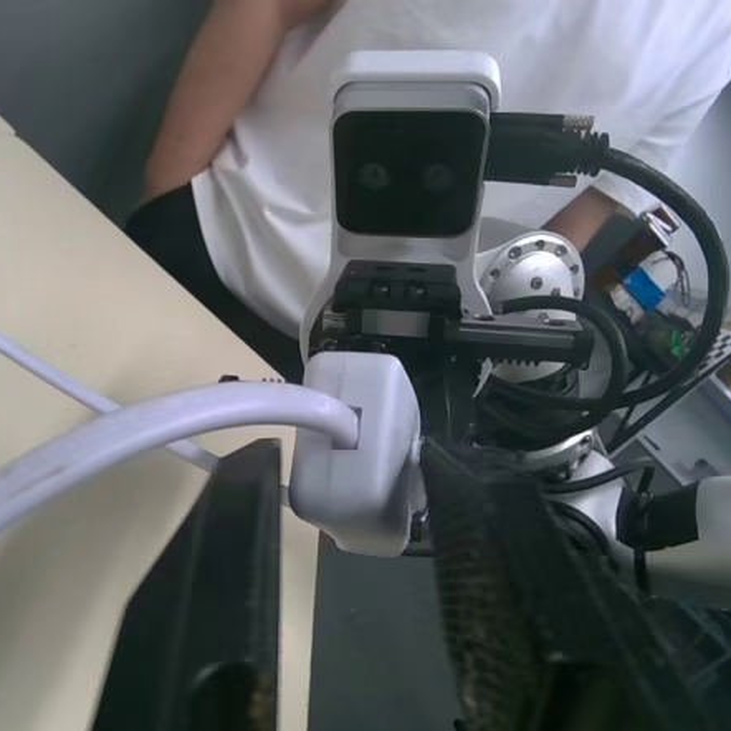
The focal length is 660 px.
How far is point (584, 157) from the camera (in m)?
0.179
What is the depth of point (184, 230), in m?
0.754
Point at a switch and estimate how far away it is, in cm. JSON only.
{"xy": [361, 449], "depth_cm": 9.8}
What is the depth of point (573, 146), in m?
0.176
